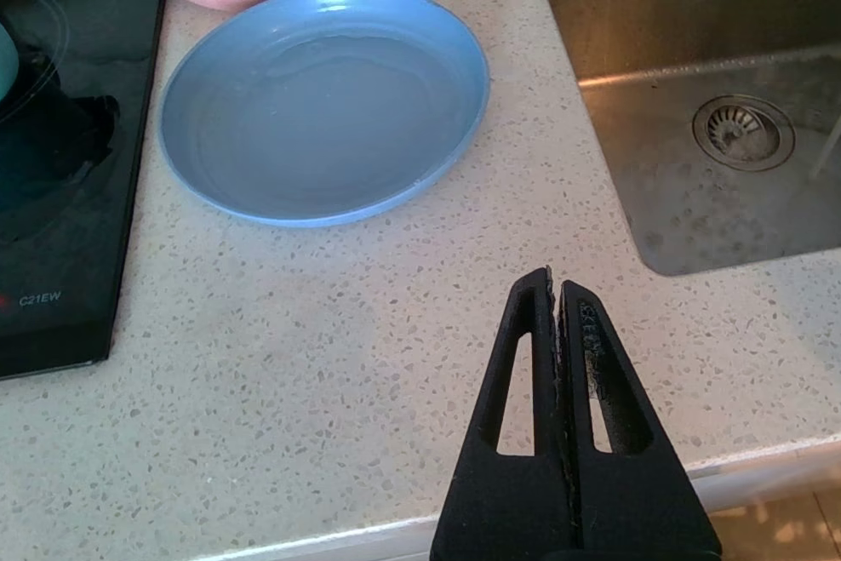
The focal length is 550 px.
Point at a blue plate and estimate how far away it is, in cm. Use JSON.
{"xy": [323, 111], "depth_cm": 36.5}
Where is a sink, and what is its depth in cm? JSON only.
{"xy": [800, 205], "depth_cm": 56.5}
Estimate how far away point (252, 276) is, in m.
0.305
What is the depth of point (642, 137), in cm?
61.1
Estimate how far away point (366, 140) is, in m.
0.352
